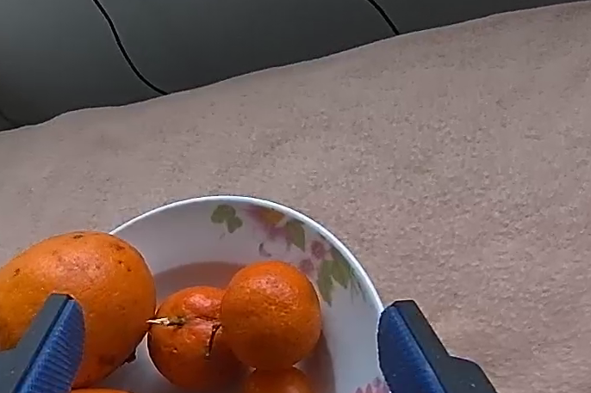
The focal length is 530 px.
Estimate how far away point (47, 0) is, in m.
0.477
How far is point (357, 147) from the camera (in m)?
0.248
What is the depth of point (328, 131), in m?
0.263
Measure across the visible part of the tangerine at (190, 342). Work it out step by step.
Real size ≈ 3.9 cm
Endpoints: (177, 290), (203, 390)
Size in the image = √((203 − 177)² + (390 − 290)²) = 103 px
